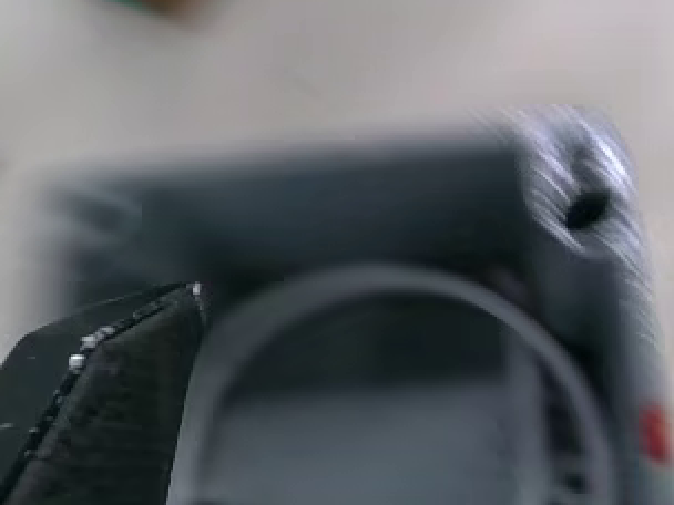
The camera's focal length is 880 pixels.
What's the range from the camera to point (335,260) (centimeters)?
14.0
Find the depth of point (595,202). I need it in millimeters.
106
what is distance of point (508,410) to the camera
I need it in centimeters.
13.5
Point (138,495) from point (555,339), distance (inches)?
2.8
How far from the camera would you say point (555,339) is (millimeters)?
130
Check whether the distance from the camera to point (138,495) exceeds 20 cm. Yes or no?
no
